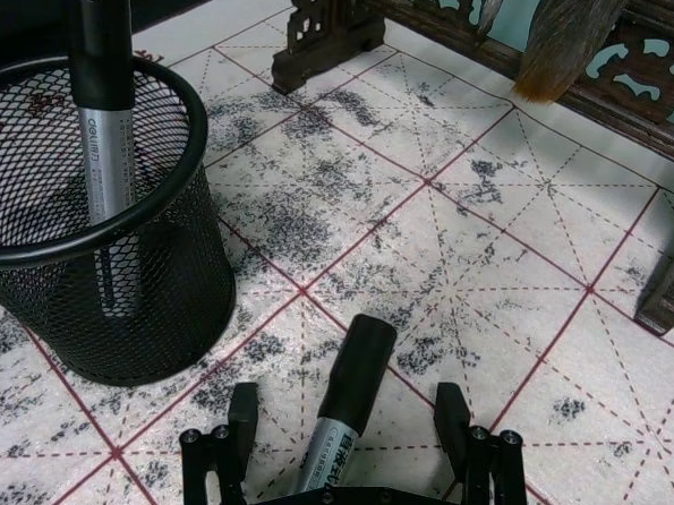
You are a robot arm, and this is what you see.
**Question:** Depth of the point at (129, 255) from the viewer (inches)? Answer in JSON.
**Answer:** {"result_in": 4.9}

**Question:** how much further back is the point at (484, 80) compared to the point at (266, 494)
(Unit: inches) Answer in JSON.
**Answer:** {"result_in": 6.1}

**Question:** Guess how far the point at (391, 273) is from the lens. (Unit: inches) Answer in JSON.
**Answer:** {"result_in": 8.6}

**Question:** In this picture, how far from the camera is the point at (651, 19) (inches)? Answer in JSON.
**Answer:** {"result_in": 7.1}

**Question:** How much distance lies between the point at (391, 273) and the point at (24, 216), point to point (inches)? Answer in JSON.
**Answer:** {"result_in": 6.7}

**Question:** Determine the distance from the point at (129, 255) to the point at (484, 80). (Unit: inches) Answer in JSON.
**Answer:** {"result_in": 11.0}

**Question:** The point at (24, 216) is how far from the camera (inches)? Answer in JSON.
**Answer:** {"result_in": 7.7}

